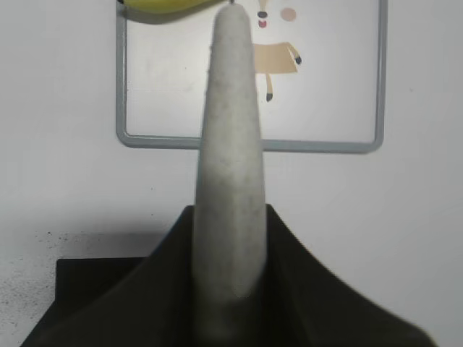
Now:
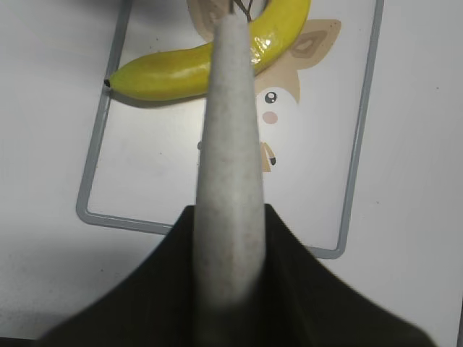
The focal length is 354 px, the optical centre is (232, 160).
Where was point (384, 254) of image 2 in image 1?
[423, 140]
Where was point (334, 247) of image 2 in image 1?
[372, 139]
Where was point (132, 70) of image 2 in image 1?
out of view
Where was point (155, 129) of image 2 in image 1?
[176, 43]
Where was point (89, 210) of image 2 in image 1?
[128, 132]
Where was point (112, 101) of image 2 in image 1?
[128, 21]
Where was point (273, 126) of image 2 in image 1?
[293, 23]
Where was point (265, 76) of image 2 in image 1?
out of view
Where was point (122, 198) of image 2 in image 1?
[157, 117]
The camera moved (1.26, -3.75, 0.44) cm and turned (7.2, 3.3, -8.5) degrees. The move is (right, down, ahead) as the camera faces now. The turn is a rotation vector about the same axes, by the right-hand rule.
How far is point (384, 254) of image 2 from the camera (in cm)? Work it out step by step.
Match in image 1: (423, 140)
Lens distortion: small
Without the rotation = (423, 140) rotated by (-7.2, -3.3, 8.5) degrees = (396, 211)
Shift in y = 211 − 254 = -43 px
Pixels from centre = 211 − 160 = 51 px
Depth = (focal length × move down − pixels from centre × move ahead) ÷ shift = (354 × (-3.75) − 51 × 0.44) ÷ (-43) = (-1327.5 − 22.44) ÷ (-43) = -1349.94 ÷ (-43) = 31.4 cm
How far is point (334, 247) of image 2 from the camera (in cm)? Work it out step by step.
Match in image 1: (372, 139)
Lens distortion: small
Without the rotation = (372, 139) rotated by (-7.2, -3.3, 8.5) degrees = (348, 202)
Shift in y = 202 − 247 = -45 px
Pixels from centre = 202 − 160 = 42 px
Depth = (focal length × move down − pixels from centre × move ahead) ÷ shift = (354 × (-3.75) − 42 × 0.44) ÷ (-45) = (-1327.5 − 18.48) ÷ (-45) = -1345.98 ÷ (-45) = 29.9 cm
